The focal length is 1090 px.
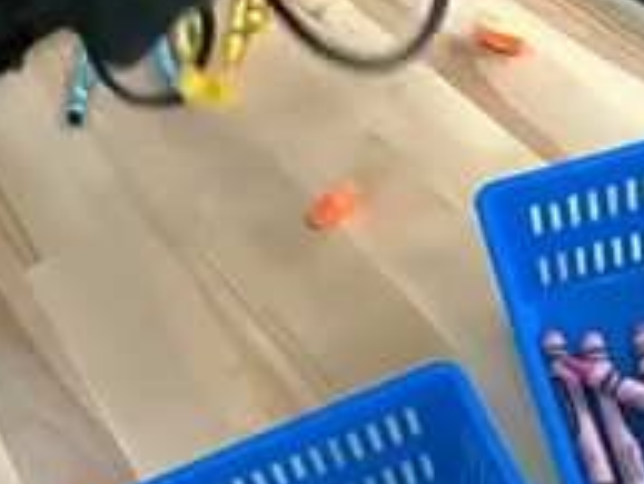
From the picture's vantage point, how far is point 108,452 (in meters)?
0.44

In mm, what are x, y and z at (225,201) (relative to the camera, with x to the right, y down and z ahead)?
(-47, -18, 522)

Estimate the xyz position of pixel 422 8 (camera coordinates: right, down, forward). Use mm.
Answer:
(50, -119, 583)

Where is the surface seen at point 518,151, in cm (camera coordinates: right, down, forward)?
(8.6, -3.9, 50.0)

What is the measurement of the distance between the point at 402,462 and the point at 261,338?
0.10 meters

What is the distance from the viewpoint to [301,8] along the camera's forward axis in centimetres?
60.8

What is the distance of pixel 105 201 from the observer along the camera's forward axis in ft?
1.78

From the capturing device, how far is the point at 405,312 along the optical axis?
1.489 ft

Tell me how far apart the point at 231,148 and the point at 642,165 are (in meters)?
0.21

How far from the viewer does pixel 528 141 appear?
0.50 m

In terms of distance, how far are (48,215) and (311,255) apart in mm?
148

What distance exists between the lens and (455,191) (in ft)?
1.61

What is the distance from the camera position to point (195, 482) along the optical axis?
35.8cm

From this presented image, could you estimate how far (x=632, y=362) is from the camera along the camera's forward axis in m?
0.41

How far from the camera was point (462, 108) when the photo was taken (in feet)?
1.73
